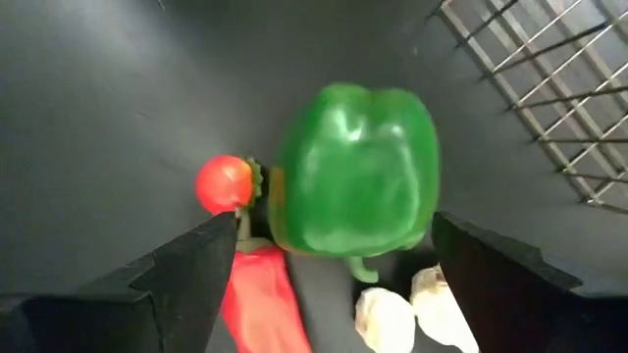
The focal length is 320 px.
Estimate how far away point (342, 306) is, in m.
0.19
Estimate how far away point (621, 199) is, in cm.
19.9
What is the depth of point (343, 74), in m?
0.19
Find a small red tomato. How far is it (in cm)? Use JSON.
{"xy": [226, 175], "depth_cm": 16.2}
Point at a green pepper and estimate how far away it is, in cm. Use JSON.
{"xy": [354, 190], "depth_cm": 12.0}
